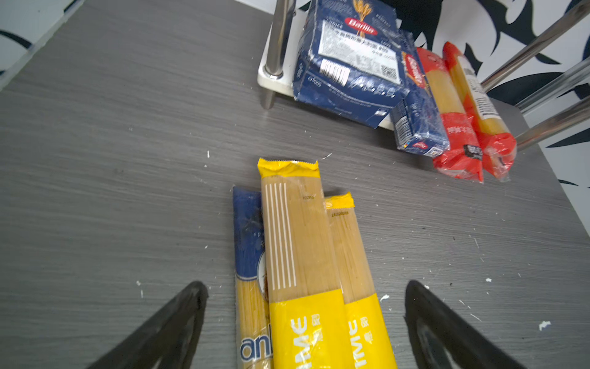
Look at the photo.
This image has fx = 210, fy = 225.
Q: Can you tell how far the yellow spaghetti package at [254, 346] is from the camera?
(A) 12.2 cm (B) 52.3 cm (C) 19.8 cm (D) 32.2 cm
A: (C) 19.8 cm
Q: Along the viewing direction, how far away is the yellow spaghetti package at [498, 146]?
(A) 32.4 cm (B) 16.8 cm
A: (A) 32.4 cm
